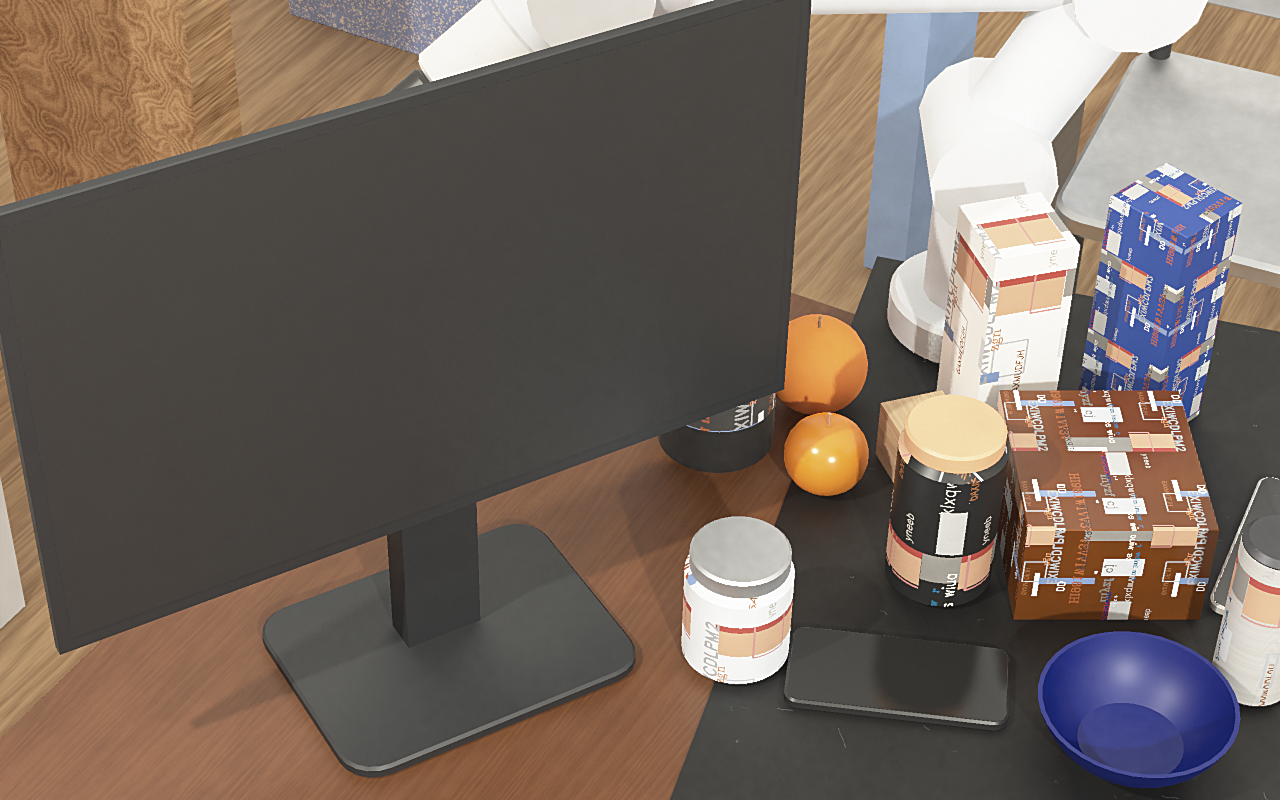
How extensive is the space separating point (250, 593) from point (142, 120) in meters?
1.616

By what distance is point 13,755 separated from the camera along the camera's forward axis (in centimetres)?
163.0

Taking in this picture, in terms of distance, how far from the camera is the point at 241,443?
59.03 inches

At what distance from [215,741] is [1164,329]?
0.737 meters

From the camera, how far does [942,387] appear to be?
1891mm

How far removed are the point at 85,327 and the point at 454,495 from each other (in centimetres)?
31.6

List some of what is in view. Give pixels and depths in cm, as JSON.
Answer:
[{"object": "jar", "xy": [946, 500], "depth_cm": 168.0}]

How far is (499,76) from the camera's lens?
144.1 cm

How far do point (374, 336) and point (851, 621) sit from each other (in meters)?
0.431

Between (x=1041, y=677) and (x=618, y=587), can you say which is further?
(x=618, y=587)

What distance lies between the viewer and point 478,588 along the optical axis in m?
1.700

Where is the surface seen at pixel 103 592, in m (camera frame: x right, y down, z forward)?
(-0.325, 0.117, 1.511)

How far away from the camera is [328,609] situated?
5.661ft

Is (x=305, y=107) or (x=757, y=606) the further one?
(x=305, y=107)

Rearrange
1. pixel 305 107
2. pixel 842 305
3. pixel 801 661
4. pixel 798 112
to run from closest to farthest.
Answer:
pixel 798 112 < pixel 801 661 < pixel 842 305 < pixel 305 107

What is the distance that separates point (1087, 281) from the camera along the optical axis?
361.4 cm

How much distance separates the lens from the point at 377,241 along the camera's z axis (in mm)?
1464

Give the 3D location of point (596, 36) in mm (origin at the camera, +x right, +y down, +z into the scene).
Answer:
(-26, -214, 1468)
